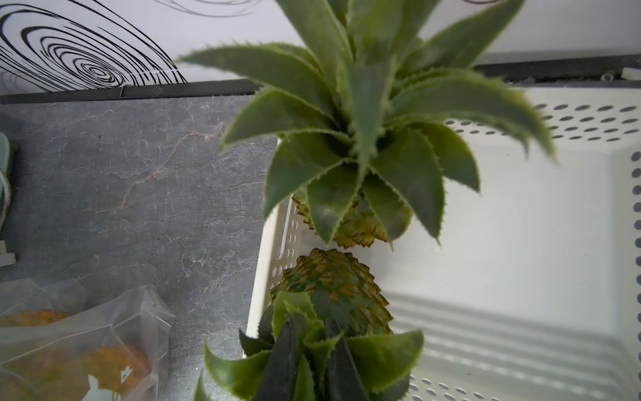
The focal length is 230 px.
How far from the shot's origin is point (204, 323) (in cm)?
29.0

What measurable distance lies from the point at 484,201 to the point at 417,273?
0.102 metres

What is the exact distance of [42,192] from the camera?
36.3 centimetres

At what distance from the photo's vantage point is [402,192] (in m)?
0.081

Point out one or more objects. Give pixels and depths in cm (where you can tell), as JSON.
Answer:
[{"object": "pineapple", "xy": [329, 284]}, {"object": "white crate", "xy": [523, 245], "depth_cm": 24.8}]

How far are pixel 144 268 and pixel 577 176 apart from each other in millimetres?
523

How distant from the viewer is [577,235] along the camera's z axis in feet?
0.796

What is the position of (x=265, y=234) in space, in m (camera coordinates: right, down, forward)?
(-0.051, 0.029, 0.210)

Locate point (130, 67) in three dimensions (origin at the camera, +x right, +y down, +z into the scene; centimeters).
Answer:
(-30.2, -19.7, 35.4)

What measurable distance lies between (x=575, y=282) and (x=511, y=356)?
0.091 m

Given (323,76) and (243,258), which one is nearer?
(323,76)

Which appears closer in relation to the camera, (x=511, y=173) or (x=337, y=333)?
(x=337, y=333)

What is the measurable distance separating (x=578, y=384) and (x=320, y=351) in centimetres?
30.1

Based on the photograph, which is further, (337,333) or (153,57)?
(153,57)

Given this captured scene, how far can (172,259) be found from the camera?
0.310m

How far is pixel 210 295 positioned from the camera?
0.295 m

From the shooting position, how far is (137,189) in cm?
33.6

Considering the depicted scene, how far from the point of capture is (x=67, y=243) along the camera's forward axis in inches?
13.39
